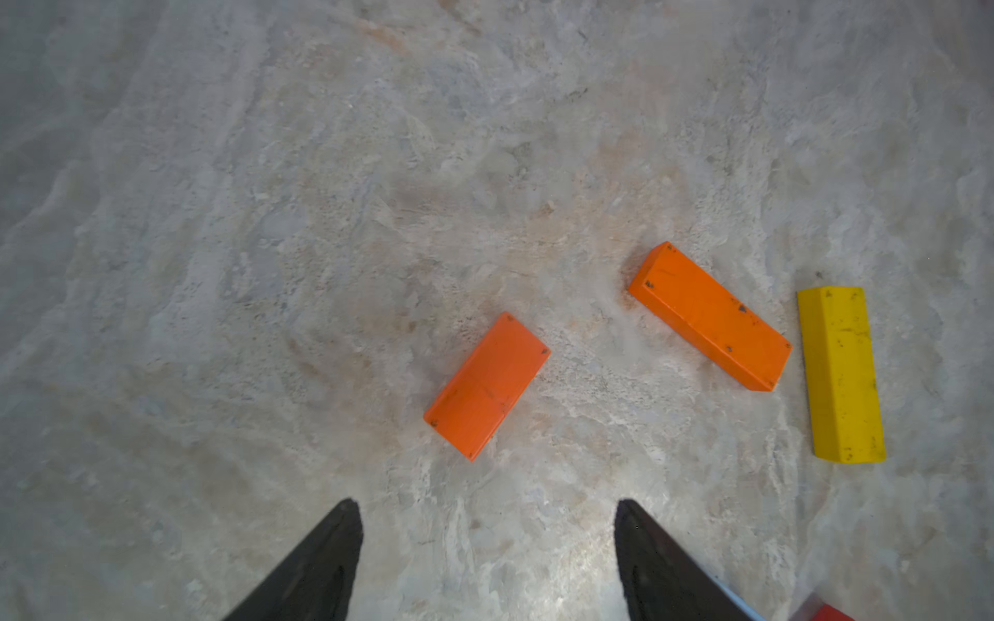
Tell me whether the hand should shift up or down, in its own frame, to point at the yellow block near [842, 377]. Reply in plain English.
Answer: In the end effector's frame, the vertical direction toward the yellow block near [842, 377] is down.
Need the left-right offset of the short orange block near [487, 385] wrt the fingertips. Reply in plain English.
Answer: The sideways correction needed to align the end effector with the short orange block near [487, 385] is 0.1 cm left.
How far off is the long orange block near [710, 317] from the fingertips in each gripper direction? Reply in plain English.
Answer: The end effector reaches the long orange block near [710, 317] with its fingertips after moving 11.8 cm right, 0.4 cm up and 10.3 cm forward.
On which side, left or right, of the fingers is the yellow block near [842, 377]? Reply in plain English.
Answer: The side of the gripper that the yellow block near [842, 377] is on is the right.
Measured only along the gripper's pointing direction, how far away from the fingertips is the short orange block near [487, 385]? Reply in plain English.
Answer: The fingertips would come level with the short orange block near [487, 385] after a forward move of 6.8 cm.
